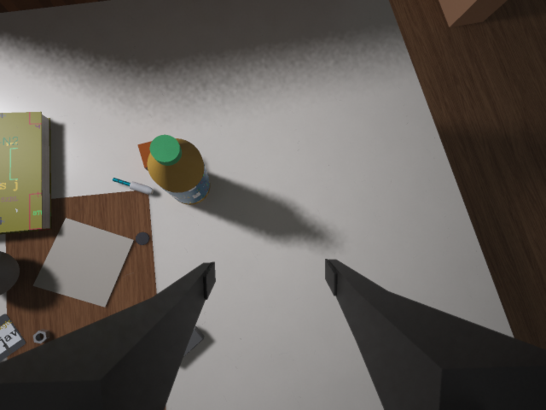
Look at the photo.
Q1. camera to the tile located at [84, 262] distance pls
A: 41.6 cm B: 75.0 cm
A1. A

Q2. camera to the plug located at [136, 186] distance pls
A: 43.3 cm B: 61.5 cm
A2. A

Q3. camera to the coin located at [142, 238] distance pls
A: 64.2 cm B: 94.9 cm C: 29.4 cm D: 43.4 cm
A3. D

